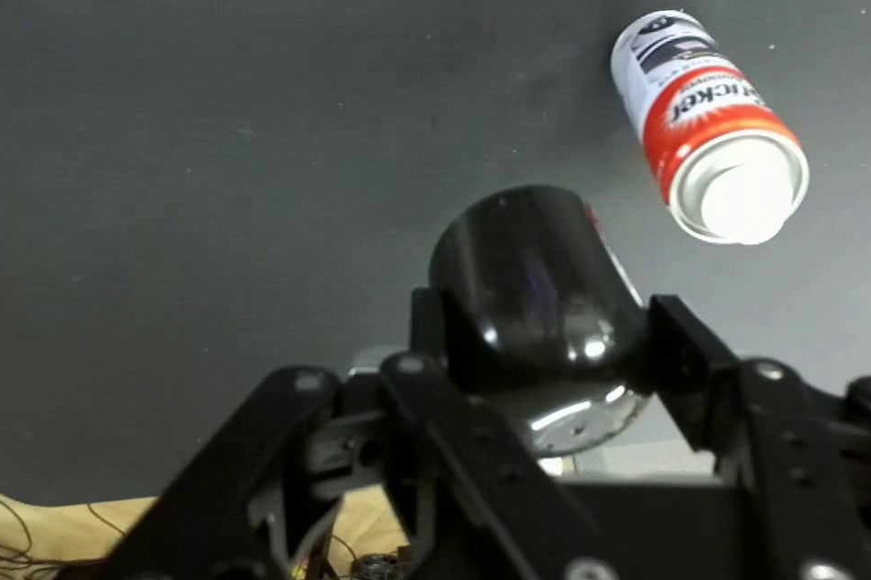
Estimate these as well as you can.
* **the lid at 749,193 range from camera:** 0.255 metres
* **the lid at 749,193 breadth:** 0.036 metres
